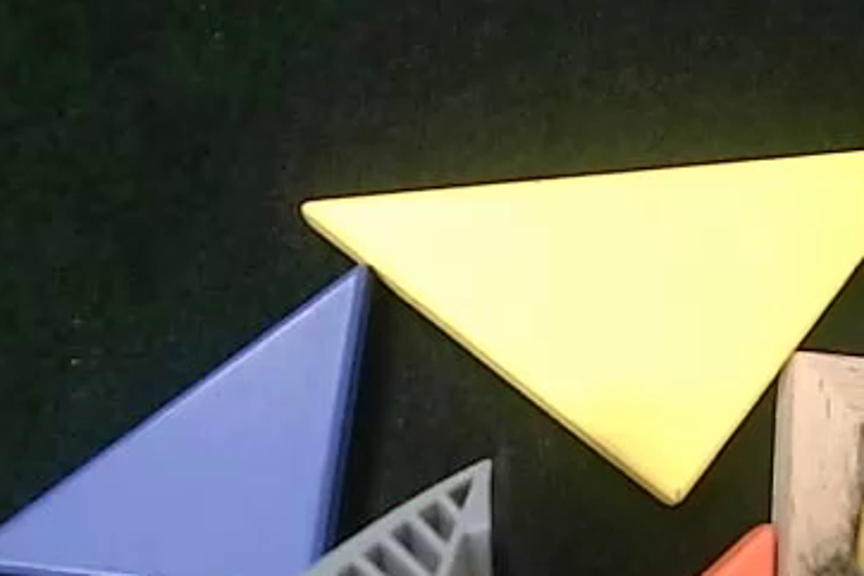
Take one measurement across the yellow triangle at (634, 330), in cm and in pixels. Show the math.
Physical size ≈ 4.6 cm
Edges: (621, 172), (649, 489)
Size in pixels = √((649 − 621)² + (489 − 172)²) = 318 px
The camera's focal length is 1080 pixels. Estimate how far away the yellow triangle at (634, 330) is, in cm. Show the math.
Depth = focal length × physical size / size in pixels = 1080 × 4.6 / 318 = 15.6 cm
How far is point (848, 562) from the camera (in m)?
0.149
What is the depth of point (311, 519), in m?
0.141
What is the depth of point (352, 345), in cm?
14.7
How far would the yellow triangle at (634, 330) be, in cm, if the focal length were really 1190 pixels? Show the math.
Depth = focal length × physical size / size in pixels = 1190 × 4.6 / 318 = 17.2 cm
